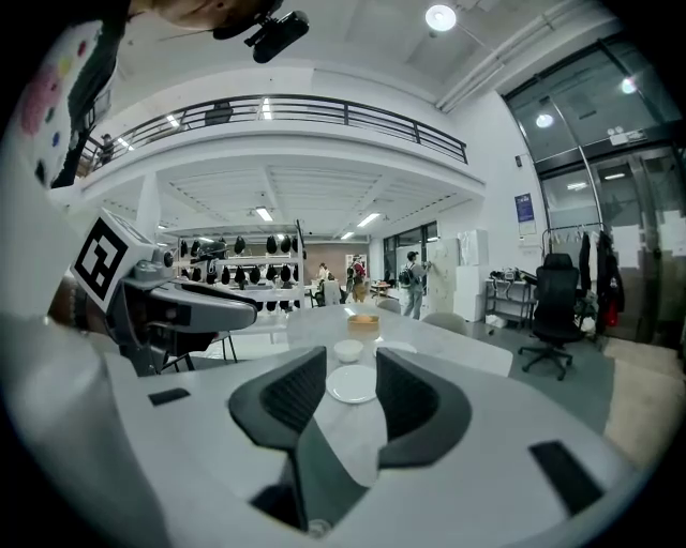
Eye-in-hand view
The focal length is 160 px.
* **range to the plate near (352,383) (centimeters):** 38
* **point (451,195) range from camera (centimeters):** 309
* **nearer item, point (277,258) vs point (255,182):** point (277,258)
